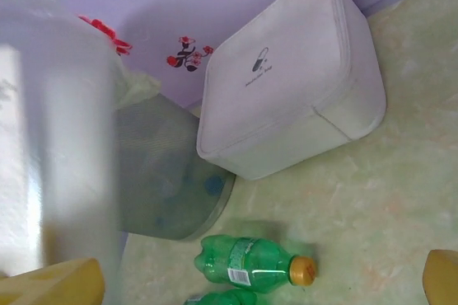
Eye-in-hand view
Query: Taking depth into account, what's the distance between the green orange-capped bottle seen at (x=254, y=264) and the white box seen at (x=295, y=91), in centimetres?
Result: 20.0
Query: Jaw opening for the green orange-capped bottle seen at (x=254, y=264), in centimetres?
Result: 5.8
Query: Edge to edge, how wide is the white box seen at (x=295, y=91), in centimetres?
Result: 26.2
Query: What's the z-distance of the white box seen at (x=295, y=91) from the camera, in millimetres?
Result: 367
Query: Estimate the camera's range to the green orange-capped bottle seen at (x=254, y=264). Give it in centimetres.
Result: 35.8
